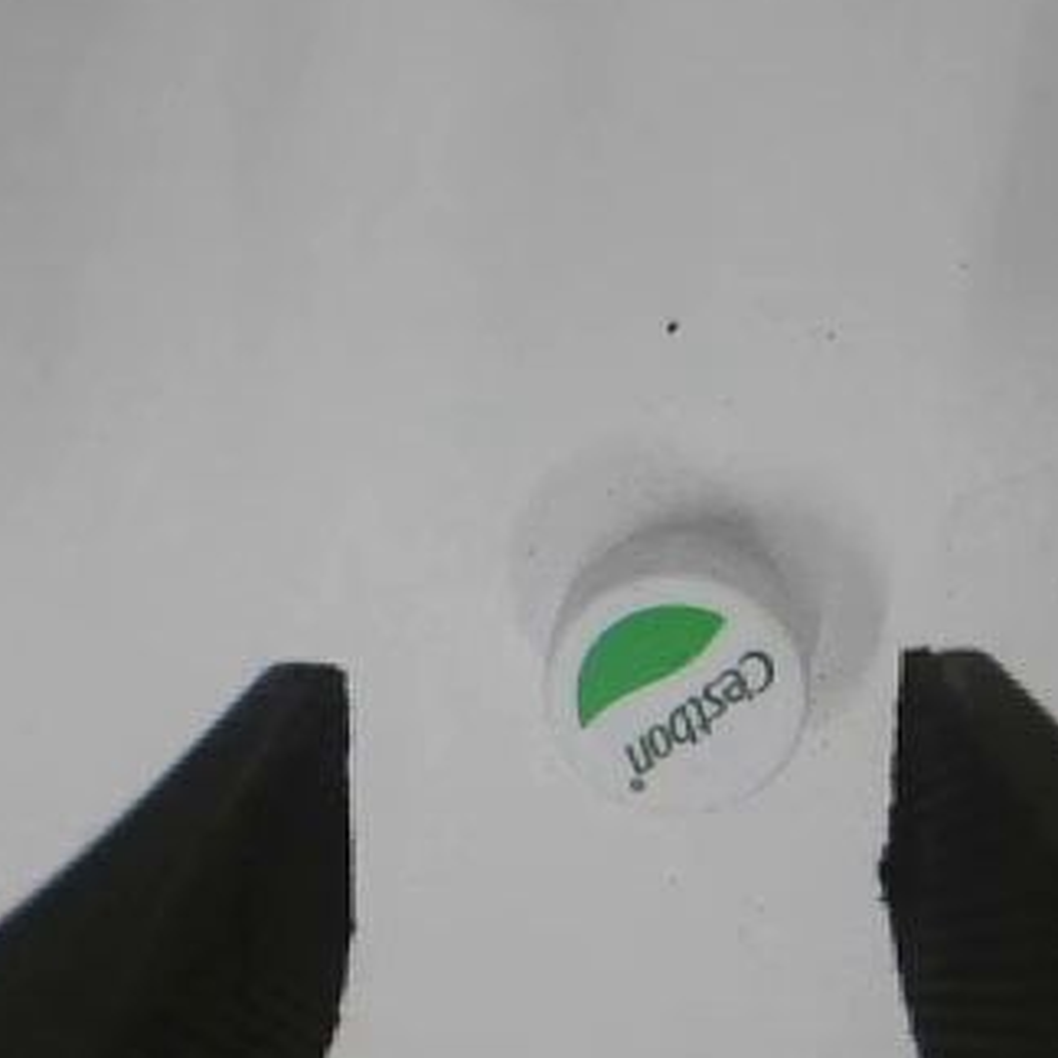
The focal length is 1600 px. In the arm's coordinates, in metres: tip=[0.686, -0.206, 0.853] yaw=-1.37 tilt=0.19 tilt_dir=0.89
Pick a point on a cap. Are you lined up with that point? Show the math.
Cap: at (687, 671)
Going straight down, the gripper lands at: (685, 497)
Offset right in the picture ≈ 0.001 m
Offset up in the picture ≈ -0.017 m
Picture right, in the arm's axes = (cos(yaw), sin(yaw)) = (cos(-1.37), sin(-1.37)) = (0.199, -0.980)
Picture up, in the arm's axes = (-sin(yaw), cos(yaw)) = (0.980, 0.199)
Move = offset right × picture right + offset up × picture up = 0.001 × (0.199, -0.980) + (-0.017) × (0.980, 0.199) = (-0.016, -0.004) m
Goal = tip + move = (0.686, -0.206) + (-0.016, -0.004) = (0.670, -0.210) m
Distance to move = √((-0.016)² + (-0.004)²) = 0.016 m
Lined up (within 0.02 m)? 0.016 < 0.02, so yes
